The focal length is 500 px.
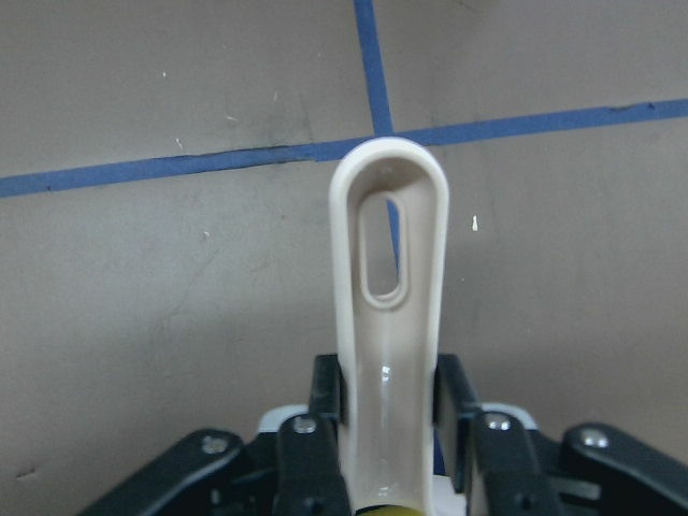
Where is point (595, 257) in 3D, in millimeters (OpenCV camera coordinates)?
(126, 0, 260)

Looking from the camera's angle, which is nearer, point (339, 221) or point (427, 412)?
point (339, 221)

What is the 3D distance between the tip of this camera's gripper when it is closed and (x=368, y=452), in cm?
3.4

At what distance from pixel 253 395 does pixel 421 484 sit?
0.102 m

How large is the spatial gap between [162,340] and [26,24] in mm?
175

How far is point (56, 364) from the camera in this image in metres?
0.241

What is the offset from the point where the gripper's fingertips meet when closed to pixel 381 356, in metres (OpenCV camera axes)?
(-0.002, -0.006, 0.006)

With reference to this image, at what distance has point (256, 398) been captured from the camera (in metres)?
0.245

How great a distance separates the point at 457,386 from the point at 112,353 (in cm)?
18.3

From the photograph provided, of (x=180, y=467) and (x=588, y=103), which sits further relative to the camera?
(x=588, y=103)

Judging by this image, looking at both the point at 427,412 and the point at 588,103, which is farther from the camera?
the point at 588,103

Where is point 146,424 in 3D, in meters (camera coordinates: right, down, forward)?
(-0.099, 0.080, 0.242)

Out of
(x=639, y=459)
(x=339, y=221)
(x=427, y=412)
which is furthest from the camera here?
(x=427, y=412)

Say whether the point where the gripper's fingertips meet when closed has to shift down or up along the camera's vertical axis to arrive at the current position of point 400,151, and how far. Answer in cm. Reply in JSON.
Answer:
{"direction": "up", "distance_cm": 6.7}

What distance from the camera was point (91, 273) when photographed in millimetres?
245

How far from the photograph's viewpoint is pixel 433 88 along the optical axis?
0.860ft

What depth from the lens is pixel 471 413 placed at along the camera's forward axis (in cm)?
11.7

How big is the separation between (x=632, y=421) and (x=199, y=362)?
220 millimetres

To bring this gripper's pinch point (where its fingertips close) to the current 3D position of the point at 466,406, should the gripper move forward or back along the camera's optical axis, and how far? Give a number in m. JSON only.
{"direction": "back", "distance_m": 0.039}

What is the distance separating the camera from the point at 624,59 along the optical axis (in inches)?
10.58

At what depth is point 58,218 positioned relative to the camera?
246 millimetres

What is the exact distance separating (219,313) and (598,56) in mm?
240

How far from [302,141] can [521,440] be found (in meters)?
0.191

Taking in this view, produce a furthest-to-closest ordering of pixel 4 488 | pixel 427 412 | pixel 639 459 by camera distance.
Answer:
1. pixel 4 488
2. pixel 427 412
3. pixel 639 459

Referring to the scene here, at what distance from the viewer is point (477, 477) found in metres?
0.095

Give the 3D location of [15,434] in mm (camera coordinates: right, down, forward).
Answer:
(-160, 85, 238)

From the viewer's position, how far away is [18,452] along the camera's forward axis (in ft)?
0.778
